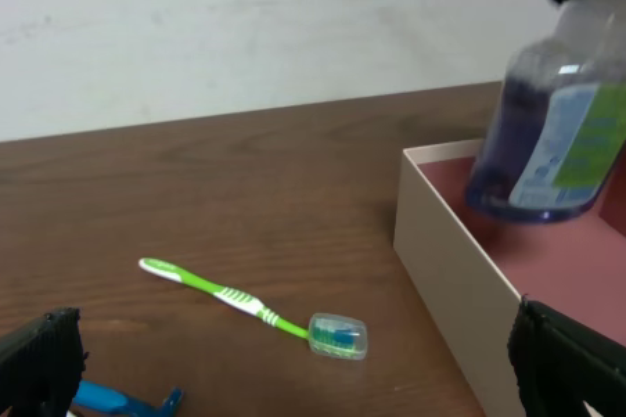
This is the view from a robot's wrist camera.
From the tips of the fingers, how far is it to the toothbrush located at [236, 298], in inches?
Answer: 9
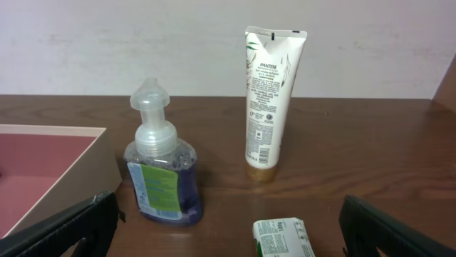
From the tips of the fingers, how far is it to the tube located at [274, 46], in inches?
Answer: 8
